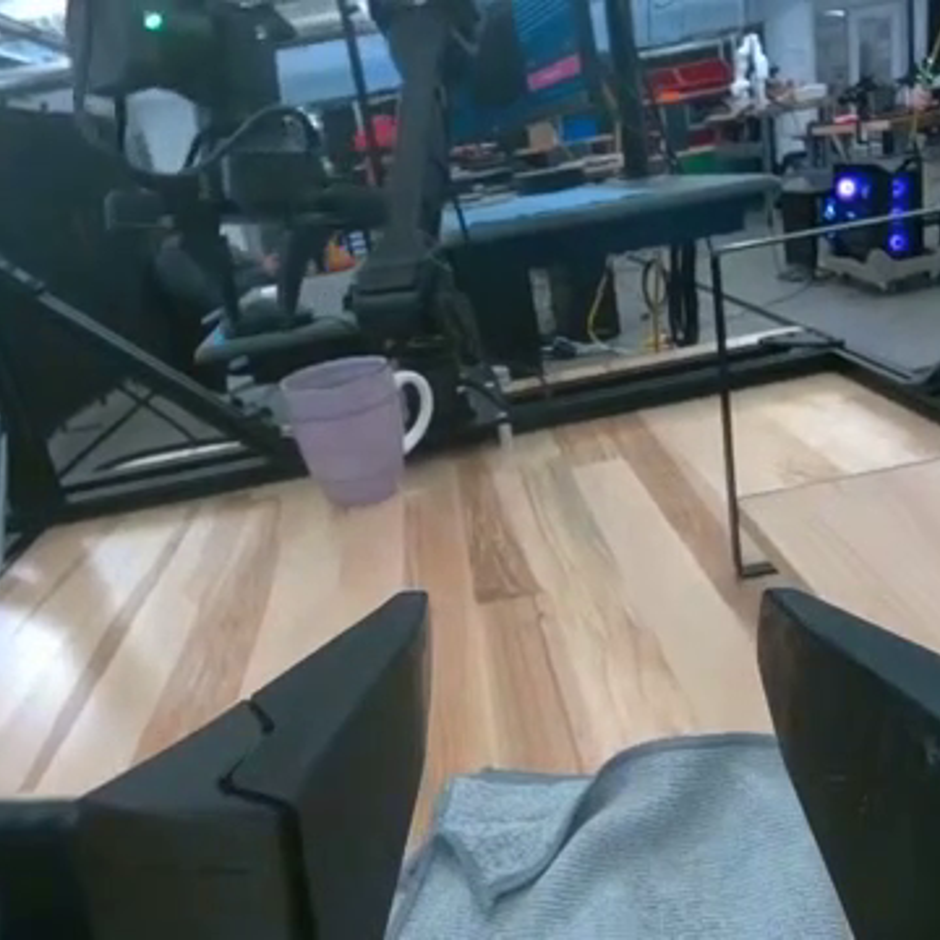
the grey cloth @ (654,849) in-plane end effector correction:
3.5 centimeters to the right / 15.9 centimeters down.
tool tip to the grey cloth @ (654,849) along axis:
12.3 centimeters.
